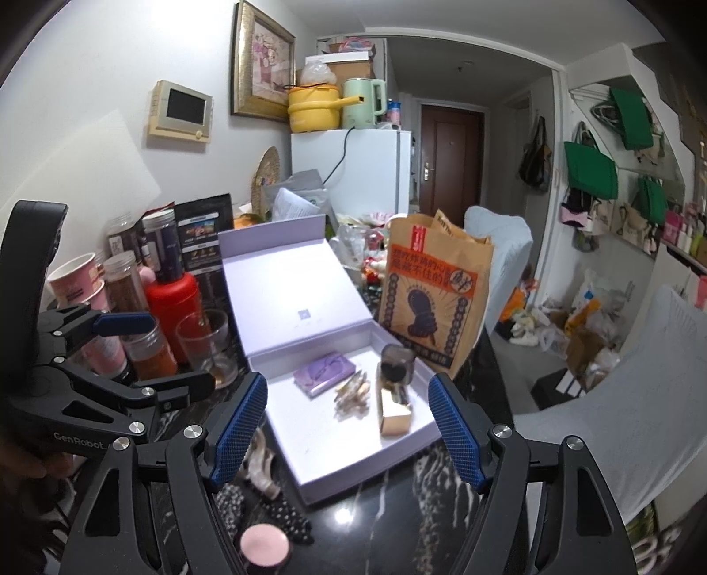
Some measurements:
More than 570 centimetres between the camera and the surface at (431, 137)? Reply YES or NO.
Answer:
NO.
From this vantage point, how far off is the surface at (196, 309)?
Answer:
42.3 centimetres.
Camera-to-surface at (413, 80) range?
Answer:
230.1 centimetres.
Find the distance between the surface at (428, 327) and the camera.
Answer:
40.5 centimetres.
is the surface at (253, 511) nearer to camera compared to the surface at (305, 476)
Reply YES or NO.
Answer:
YES.
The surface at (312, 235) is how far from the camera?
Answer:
56.1 centimetres.
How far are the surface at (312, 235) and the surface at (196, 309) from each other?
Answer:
28.1 centimetres.
